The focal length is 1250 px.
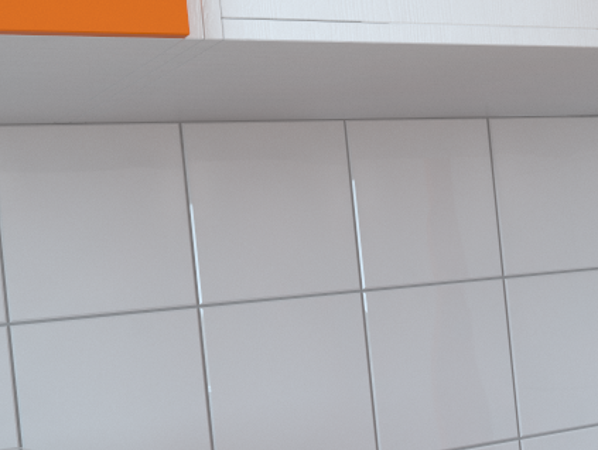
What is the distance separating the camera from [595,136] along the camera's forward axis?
1507 mm

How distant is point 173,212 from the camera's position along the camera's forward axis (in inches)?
49.8

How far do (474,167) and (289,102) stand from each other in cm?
29

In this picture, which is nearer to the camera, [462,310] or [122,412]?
[122,412]

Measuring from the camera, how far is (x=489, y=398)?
1403 mm

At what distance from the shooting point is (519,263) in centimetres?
144

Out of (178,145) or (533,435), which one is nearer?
(178,145)

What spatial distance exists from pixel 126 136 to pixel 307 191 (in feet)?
0.66

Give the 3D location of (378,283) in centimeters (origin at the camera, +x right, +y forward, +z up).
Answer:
(9, 135, -6)

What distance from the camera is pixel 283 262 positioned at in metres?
1.31

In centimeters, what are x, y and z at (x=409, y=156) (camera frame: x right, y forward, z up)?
(12, 139, 8)

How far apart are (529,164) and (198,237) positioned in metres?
0.42

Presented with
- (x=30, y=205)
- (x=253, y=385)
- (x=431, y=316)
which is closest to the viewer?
(x=30, y=205)

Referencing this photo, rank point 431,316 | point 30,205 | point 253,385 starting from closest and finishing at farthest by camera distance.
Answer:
point 30,205, point 253,385, point 431,316

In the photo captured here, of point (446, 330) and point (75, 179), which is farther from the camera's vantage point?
point (446, 330)

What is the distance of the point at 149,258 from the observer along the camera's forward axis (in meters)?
1.25

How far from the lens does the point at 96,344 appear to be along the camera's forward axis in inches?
47.9

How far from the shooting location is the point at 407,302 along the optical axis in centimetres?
137

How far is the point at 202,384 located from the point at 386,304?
0.23m

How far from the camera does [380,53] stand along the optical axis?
3.34 ft

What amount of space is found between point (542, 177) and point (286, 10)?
0.60 meters

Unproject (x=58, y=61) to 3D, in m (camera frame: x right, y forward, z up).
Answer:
(-0.18, 0.95, 0.12)

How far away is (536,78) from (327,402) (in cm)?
40
